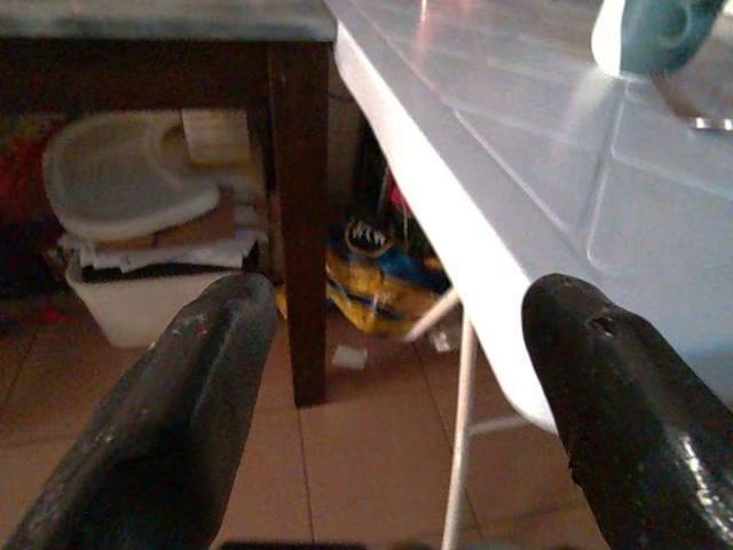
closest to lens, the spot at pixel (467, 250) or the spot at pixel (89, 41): The spot at pixel (467, 250).
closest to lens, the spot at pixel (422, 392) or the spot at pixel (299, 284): The spot at pixel (299, 284).
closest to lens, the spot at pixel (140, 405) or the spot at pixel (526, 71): The spot at pixel (140, 405).
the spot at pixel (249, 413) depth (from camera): 8 cm.
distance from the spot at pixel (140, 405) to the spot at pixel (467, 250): 18 cm.
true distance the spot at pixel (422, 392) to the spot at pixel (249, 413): 94 cm.
